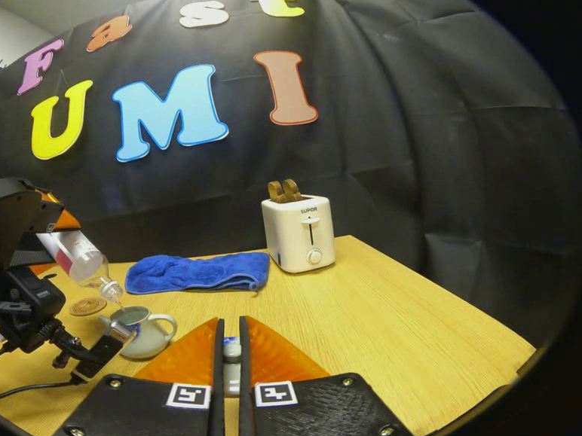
Question: Let me know the depth of point (x=292, y=289). I need it in millimetres. No need to be exact. Use a full sentence.
Answer: The estimated depth of point (x=292, y=289) from the camera is 421 mm.

Question: What depth would a depth sensor at the camera report for the white toaster at (x=298, y=233) in millimetres? No need to be exact. Use a full sentence.
Answer: In camera coordinates, the white toaster at (x=298, y=233) has a depth of 469 mm.

Question: Checking: how far is the white toaster at (x=298, y=233) from point (x=292, y=289) in millimetres? No need to be exact. Use a full sentence.
Answer: The distance of the white toaster at (x=298, y=233) from point (x=292, y=289) is about 123 mm.

Question: For this image, is the camera closer to the wooden table at (x=386, y=315) or not, when compared with point (x=139, y=51)? Return a boolean.
Answer: true

Question: between point (x=342, y=50) and the folded blue cloth at (x=197, y=272) which is further from camera
Use a full sentence.
Answer: Comparing the folded blue cloth at (x=197, y=272) and point (x=342, y=50), the more distant object is point (x=342, y=50).

